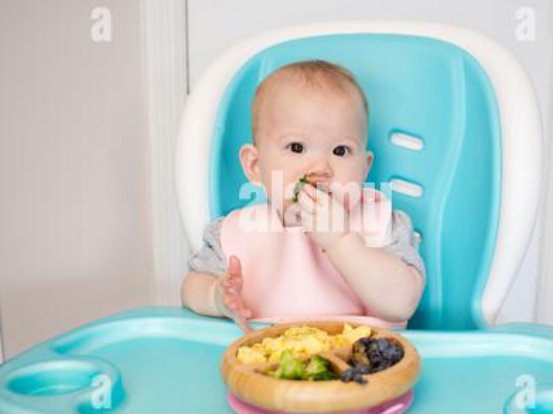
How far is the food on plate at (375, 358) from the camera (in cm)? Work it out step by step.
Edge pixels: (339, 377), (398, 341)
Real span ≈ 5.6 cm
Span in the image = √((398 − 339)² + (377 − 341)²) = 69 px
Focal length ≈ 640 px
Distance from the camera = focal length × real span ÷ span in the image = 640 × 5.6 ÷ 69 = 51.9 cm
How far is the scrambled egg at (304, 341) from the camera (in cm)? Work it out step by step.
Edge pixels: (236, 354), (372, 328)
Real span ≈ 11.9 cm
Span in the image = √((372 − 236)² + (354 − 328)²) = 138 px
Distance from the camera = focal length × real span ÷ span in the image = 640 × 11.9 ÷ 138 = 55.2 cm
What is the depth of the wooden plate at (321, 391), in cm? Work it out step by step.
Edge pixels: (221, 366), (421, 366)
Real span ≈ 14.7 cm
Span in the image = 421 − 221 = 200 px
Distance from the camera = focal length × real span ÷ span in the image = 640 × 14.7 ÷ 200 = 47.0 cm
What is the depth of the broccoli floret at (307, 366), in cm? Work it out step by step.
Edge pixels: (269, 369), (339, 377)
Real span ≈ 5.4 cm
Span in the image = √((339 − 269)² + (377 − 369)²) = 70 px
Distance from the camera = focal length × real span ÷ span in the image = 640 × 5.4 ÷ 70 = 49.4 cm
